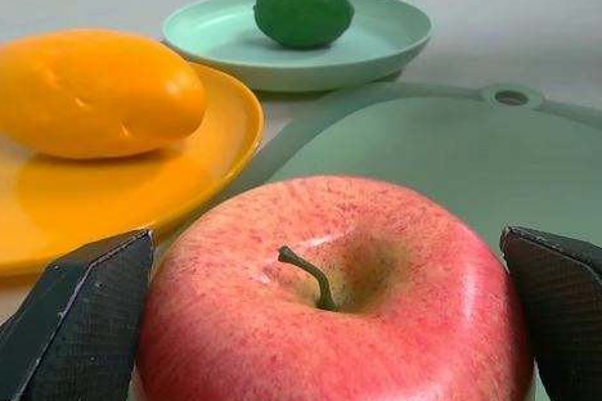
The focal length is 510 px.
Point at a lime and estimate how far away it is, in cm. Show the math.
Location: (304, 10)
Endpoints: (255, 8), (353, 8)
Size in pixels = 353 − 255 = 98 px
Actual size ≈ 6.8 cm
Depth = focal length × actual size / size in pixels = 510 × 6.8 / 98 = 35.4 cm
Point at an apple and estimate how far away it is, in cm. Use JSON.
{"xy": [336, 360], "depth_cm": 7.2}
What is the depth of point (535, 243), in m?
0.087
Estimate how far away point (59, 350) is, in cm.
6.3
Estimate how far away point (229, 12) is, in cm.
42.9
